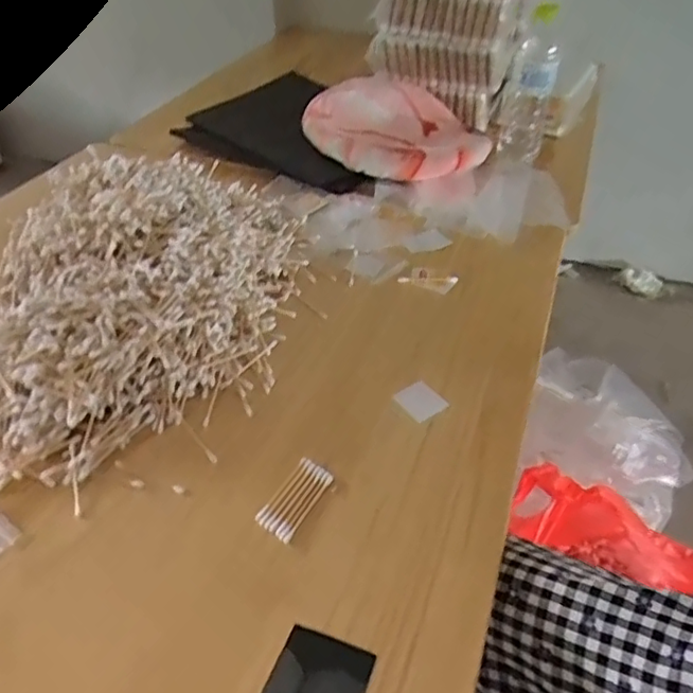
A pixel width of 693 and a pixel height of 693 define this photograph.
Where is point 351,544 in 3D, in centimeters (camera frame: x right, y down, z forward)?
(0.4, 15.7, 50.4)

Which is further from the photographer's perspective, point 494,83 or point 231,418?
point 494,83

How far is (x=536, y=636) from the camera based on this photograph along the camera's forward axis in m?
0.469

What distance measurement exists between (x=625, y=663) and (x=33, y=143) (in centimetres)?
240.3

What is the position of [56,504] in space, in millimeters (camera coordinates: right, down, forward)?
(-236, 129, 518)

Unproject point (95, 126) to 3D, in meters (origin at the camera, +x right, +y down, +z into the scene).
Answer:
(-0.869, -0.762, 2.202)

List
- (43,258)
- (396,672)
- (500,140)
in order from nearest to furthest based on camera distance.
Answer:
(396,672) → (43,258) → (500,140)

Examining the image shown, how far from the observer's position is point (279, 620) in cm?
44.5

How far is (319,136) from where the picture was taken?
1025mm

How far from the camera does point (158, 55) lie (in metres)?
1.961

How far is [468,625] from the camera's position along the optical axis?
0.448m

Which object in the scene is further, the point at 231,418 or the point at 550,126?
the point at 550,126

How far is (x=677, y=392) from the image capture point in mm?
1482

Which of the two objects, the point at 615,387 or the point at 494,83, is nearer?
the point at 494,83

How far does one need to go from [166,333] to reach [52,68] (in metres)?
1.965

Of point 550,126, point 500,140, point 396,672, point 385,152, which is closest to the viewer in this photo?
point 396,672

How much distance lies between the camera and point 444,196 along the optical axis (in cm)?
96.3

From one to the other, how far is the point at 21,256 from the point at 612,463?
77.9 cm

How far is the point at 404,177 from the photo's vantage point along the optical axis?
38.33 inches

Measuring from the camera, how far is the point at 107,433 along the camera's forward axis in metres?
0.565

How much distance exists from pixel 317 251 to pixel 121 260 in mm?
268

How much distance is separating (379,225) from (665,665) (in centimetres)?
63.5

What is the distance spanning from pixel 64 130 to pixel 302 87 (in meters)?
1.296
